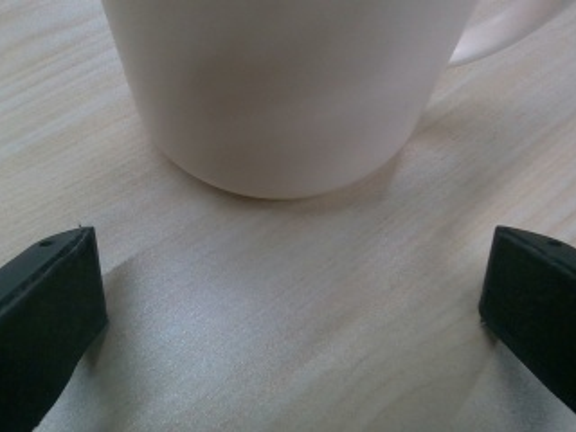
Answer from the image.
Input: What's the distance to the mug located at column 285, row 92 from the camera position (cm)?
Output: 7.1 centimeters
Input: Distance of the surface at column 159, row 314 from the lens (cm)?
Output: 9.4 centimeters
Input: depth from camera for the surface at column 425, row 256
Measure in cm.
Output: 10.7 centimeters
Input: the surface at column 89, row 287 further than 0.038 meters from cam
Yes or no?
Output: Yes
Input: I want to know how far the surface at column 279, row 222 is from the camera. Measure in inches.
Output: 4.2 inches
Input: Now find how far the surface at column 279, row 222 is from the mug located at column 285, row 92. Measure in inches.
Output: 1.7 inches
